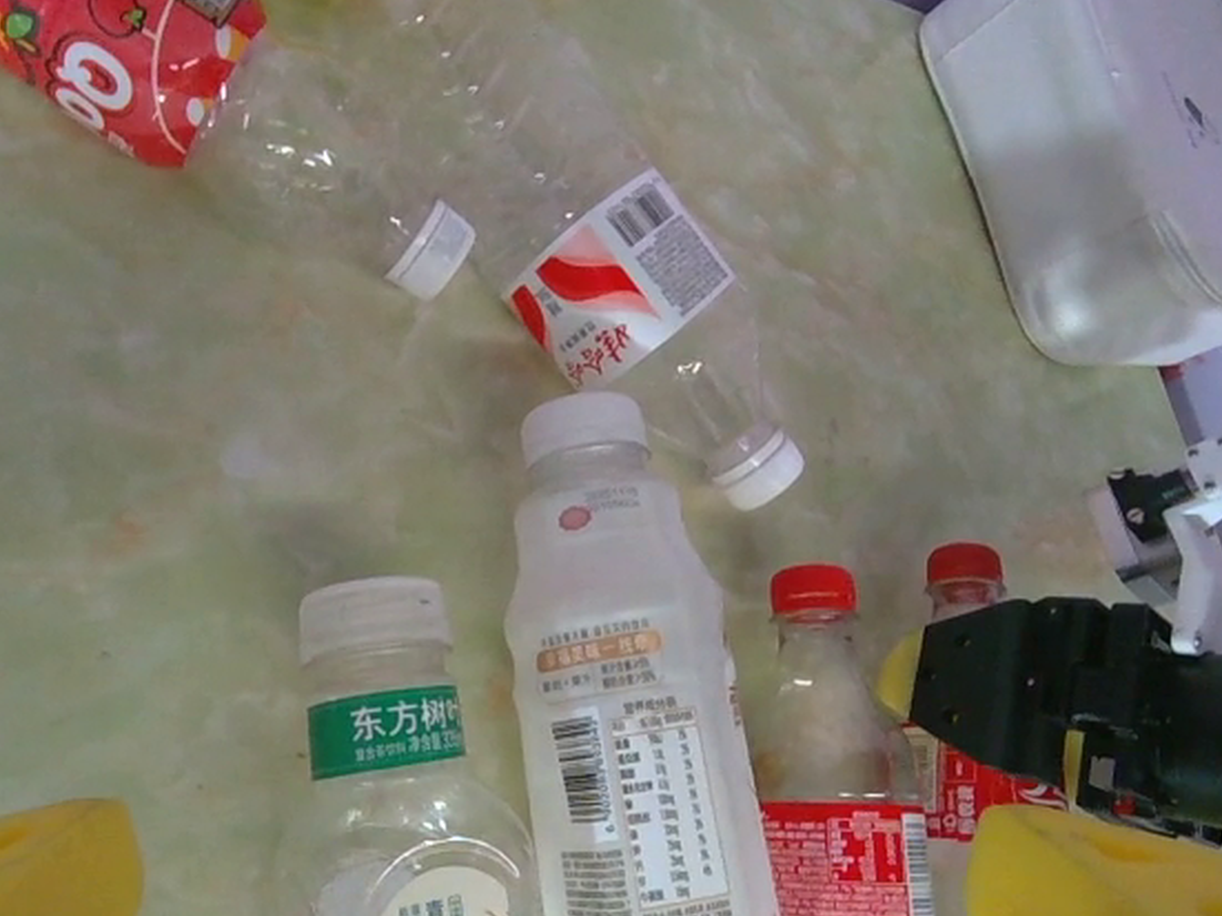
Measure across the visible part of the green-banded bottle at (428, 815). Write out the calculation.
Physical size ≈ 5.4 cm
Endpoints: (302, 815), (515, 815)
Apparent size = 515 − 302 = 213 px
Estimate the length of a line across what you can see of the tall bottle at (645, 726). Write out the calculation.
Physical size ≈ 6.2 cm
Endpoints: (522, 738), (738, 718)
Apparent size = √((738 − 522)² + (738 − 718)²) = 217 px
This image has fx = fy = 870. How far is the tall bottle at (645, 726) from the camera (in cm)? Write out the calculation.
Distance = focal length × physical size ÷ apparent size = 870 × 6.2 ÷ 217 = 24.9 cm
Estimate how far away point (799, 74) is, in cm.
47.6
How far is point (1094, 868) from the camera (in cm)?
7.4
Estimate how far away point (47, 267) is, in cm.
25.0
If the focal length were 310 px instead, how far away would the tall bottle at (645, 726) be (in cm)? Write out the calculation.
Distance = focal length × physical size ÷ apparent size = 310 × 6.2 ÷ 217 = 8.9 cm
